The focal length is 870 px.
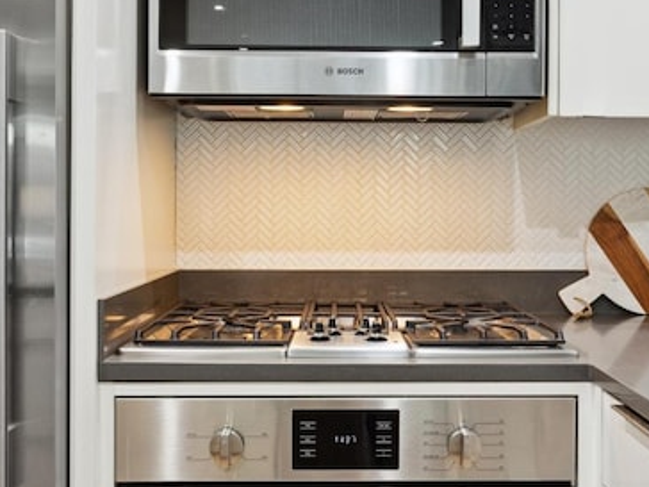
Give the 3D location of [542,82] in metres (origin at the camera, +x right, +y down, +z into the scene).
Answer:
(0.44, -0.32, 1.73)

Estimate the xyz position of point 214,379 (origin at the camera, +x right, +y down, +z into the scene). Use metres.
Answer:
(-0.19, 0.23, 1.51)

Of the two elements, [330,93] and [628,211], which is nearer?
[330,93]

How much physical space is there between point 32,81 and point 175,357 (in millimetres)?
523

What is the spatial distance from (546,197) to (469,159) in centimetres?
21

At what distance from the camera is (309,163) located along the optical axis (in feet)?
6.96

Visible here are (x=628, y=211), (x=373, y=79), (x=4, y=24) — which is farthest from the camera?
(x=628, y=211)

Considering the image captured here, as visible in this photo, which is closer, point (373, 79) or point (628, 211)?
point (373, 79)

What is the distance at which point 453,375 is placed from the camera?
1.51 metres

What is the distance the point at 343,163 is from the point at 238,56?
480 millimetres

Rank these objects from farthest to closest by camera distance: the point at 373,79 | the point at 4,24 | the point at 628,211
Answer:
the point at 628,211 > the point at 373,79 > the point at 4,24

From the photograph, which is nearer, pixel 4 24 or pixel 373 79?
pixel 4 24

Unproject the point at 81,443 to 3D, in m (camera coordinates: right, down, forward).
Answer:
(-0.40, 0.33, 1.48)

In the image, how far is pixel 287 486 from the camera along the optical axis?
1518mm

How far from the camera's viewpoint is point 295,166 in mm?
2122

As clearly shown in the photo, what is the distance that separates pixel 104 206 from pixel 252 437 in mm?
471

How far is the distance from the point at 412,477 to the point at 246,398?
0.32 meters

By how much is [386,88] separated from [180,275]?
2.39ft

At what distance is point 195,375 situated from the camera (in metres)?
1.51

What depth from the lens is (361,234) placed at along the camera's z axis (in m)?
2.13

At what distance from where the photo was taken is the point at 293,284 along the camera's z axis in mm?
2131

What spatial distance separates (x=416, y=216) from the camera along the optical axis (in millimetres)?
2125

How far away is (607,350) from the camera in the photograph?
163cm
